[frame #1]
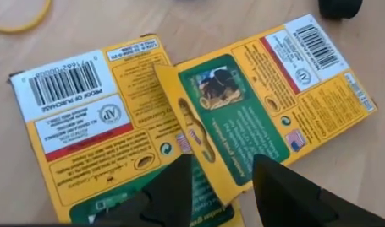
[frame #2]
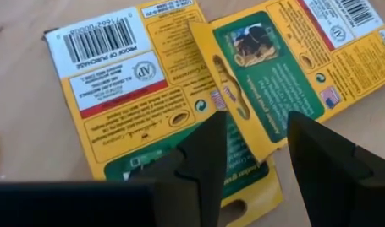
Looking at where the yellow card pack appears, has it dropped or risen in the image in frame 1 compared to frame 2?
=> dropped
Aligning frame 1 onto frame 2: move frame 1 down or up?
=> up
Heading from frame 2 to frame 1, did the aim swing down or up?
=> up
